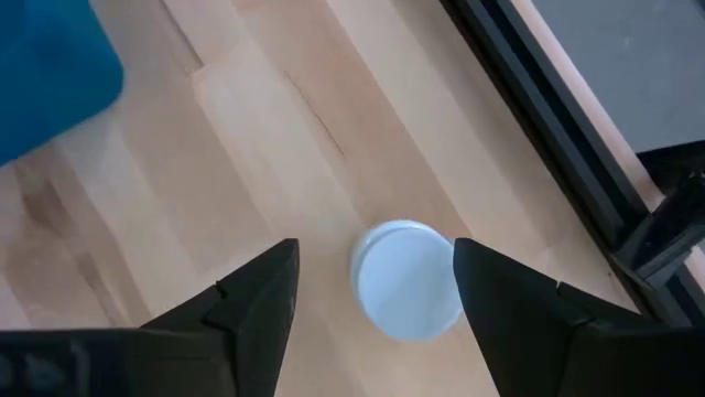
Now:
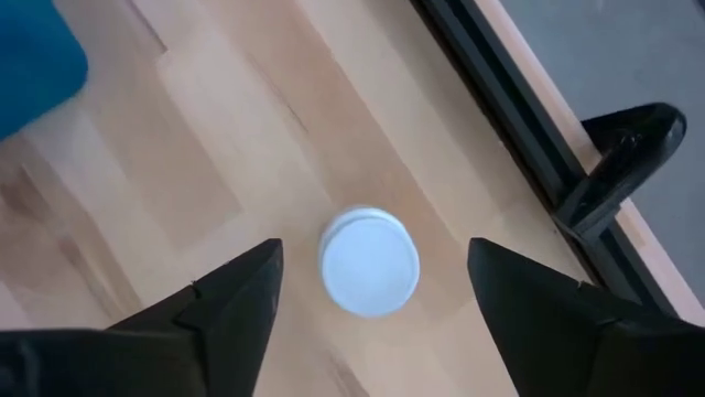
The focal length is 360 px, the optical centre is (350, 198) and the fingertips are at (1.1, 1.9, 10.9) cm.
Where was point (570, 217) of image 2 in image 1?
[631, 258]
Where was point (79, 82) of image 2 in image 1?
[114, 94]
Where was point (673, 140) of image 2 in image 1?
out of view
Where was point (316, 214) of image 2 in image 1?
[347, 235]
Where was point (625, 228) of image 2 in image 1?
[697, 278]
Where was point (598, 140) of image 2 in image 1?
[658, 177]
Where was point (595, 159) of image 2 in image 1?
[656, 196]
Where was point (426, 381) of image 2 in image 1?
out of view
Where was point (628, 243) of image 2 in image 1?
[701, 294]
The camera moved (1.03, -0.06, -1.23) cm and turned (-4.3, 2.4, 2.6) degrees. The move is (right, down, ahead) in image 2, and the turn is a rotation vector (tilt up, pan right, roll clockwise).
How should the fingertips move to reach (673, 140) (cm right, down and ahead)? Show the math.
Match in image 1: out of view, so can't triangulate
Depth ≈ 15.7 cm
Right of the camera ≈ 14.3 cm
Down from the camera ≈ -2.6 cm
Offset = (right, down, depth) − fingertips = (14.3, -2.6, 15.7) − (1.1, 1.9, 10.9) = (13.2, -4.5, 4.8) cm
Between the fingers? no
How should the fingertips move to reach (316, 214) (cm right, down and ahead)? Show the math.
Match in image 1: (347, 235)
Lens distortion: small
Corrected for the turn = (347, 235) rotated by (4.3, -2.4, -2.6) degrees = (333, 208)
Shift in x = 333 − 316 = 17 px
Pixels from centre = 333 − 350 = -17 px
Depth = (focal length × move right − pixels from centre × move ahead) ÷ shift = (360 × 1.03 − (-17) × (-1.23)) ÷ 17 = (370.8 − 20.91) ÷ 17 = 349.89 ÷ 17 = 20.6 cm
Right of the camera = (x − centre x) × depth ÷ focal length = (316 − 350) × 20.6 ÷ 360 = -1.9 cm
Down from the camera = (y − centre y) × depth ÷ focal length = (214 − 198) × 20.6 ÷ 360 = 0.9 cm
Offset = (right, down, depth) − fingertips = (-1.9, 0.9, 20.6) − (1.1, 1.9, 10.9) = (-3.0, -1.0, 9.7) cm
Between the fingers? no
